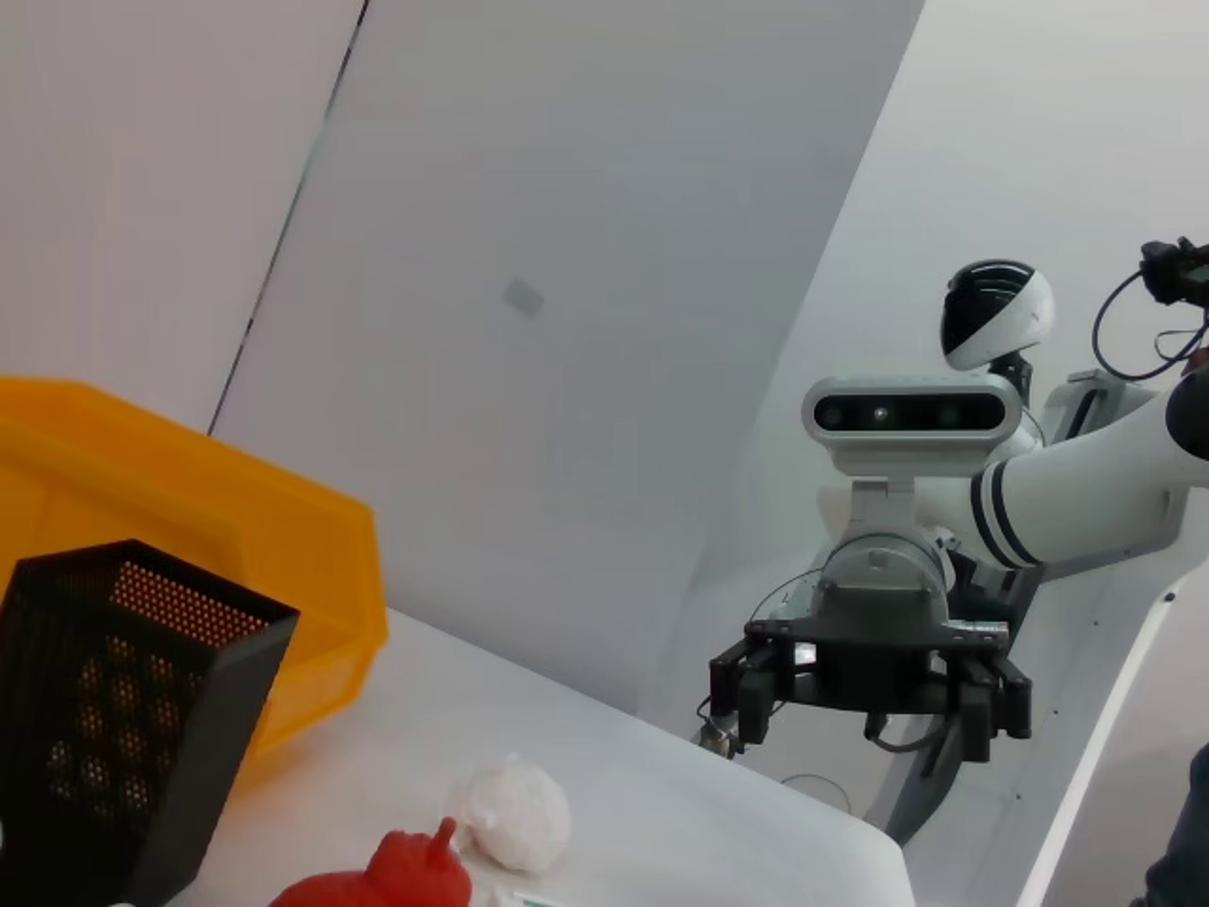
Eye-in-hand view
i need the depth for the pen holder
36.4 cm

closest to cam between the yellow bin and the paper ball?
The yellow bin

is the paper ball thinner than 10 cm across
Yes

How far is the yellow bin at x=189, y=513 away from the pen holder at x=116, y=720?
12.4 cm

